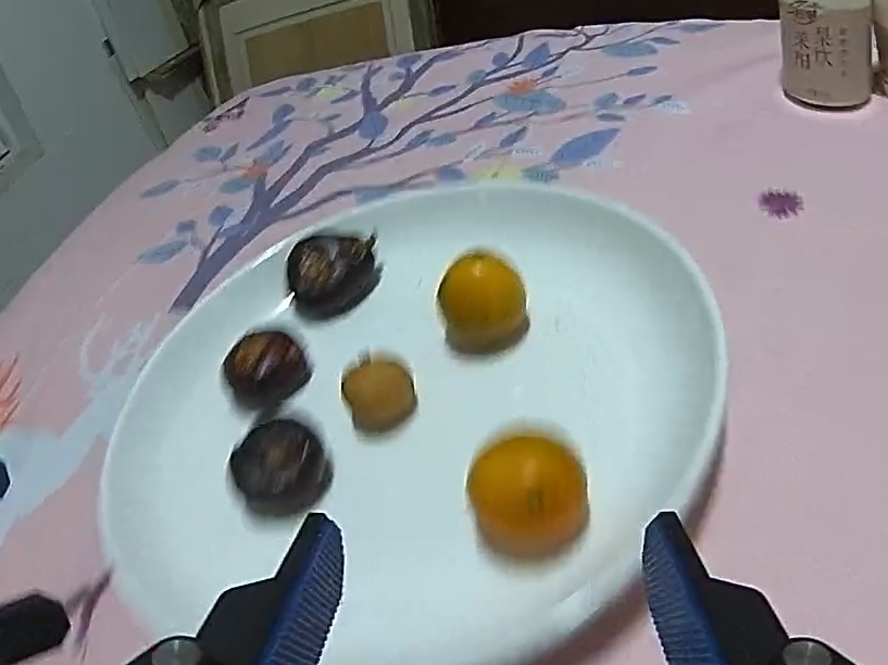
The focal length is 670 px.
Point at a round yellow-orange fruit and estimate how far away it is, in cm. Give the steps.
Location: (524, 482)
Edges: (508, 436), (551, 553)
Size in the image = sqrt((551 - 508)**2 + (553 - 436)**2) = 125 px
True size ~ 3.9 cm
Depth = focal length * true size / size in the image = 670 * 3.9 / 125 = 20.9 cm
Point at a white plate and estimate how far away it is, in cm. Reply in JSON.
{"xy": [621, 360], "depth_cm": 26.3}
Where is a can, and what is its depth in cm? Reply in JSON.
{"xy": [826, 7], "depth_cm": 34.4}
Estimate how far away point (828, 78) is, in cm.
37.7
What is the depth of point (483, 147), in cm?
44.7
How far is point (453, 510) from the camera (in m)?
0.233
